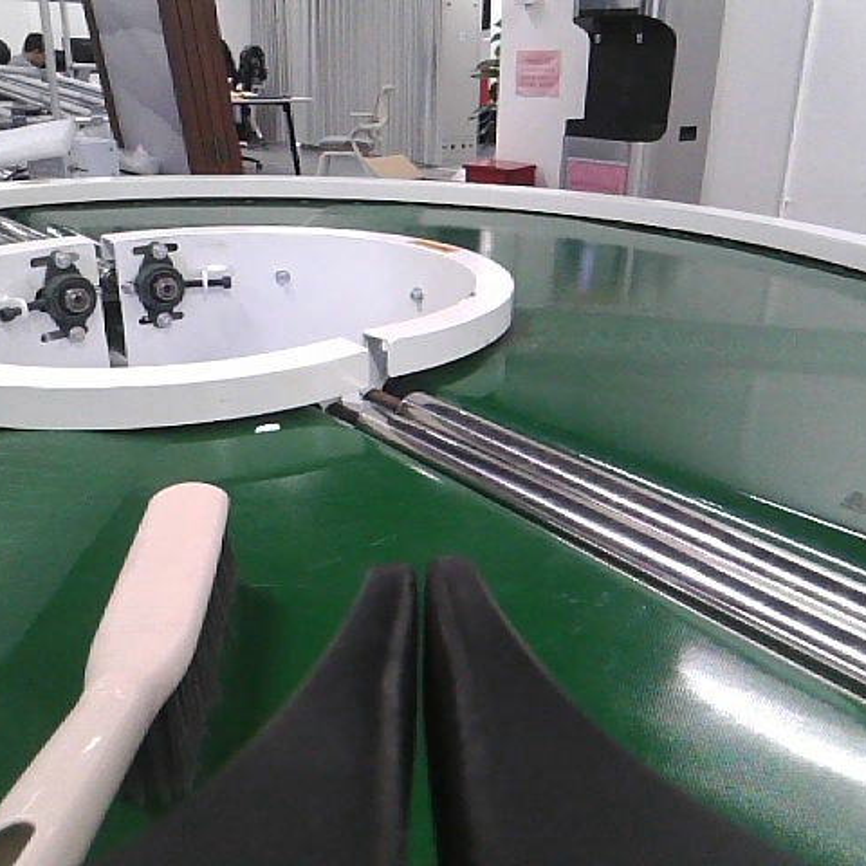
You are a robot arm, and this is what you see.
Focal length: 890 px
- In the approach direction, what's the distance between the fingertips and the broom at <150, 672>?
- 143 millimetres
- Move the jaws to point at the broom at <150, 672>: how far each way?
- Left 85 millimetres, then down 117 millimetres
